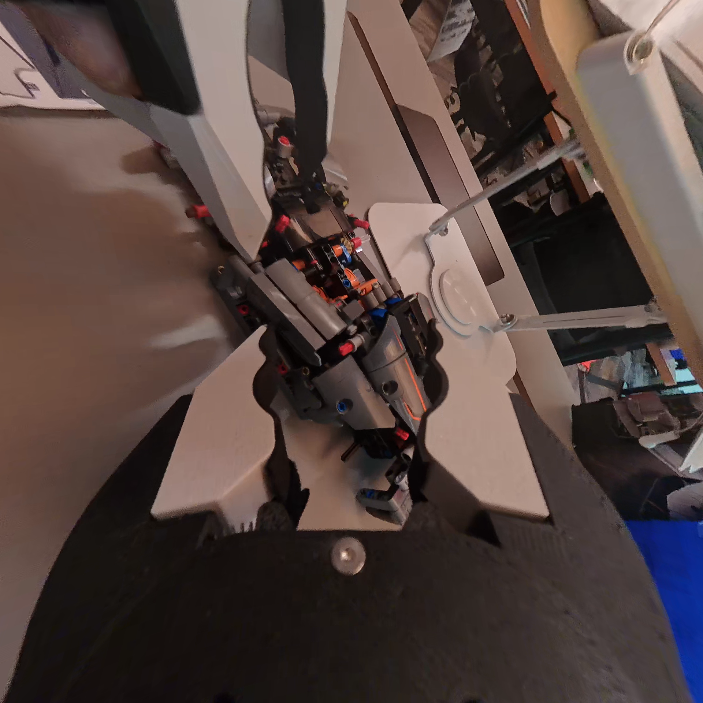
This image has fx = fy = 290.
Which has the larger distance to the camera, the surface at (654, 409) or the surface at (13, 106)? surface at (654, 409)
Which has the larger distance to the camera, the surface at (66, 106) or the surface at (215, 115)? surface at (66, 106)
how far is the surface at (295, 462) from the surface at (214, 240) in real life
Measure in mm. 141
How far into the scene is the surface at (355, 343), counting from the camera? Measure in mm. 156
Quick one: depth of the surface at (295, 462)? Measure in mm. 172
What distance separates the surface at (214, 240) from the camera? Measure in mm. 178
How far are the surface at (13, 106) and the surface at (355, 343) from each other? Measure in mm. 194
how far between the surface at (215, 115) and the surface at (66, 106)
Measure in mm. 145
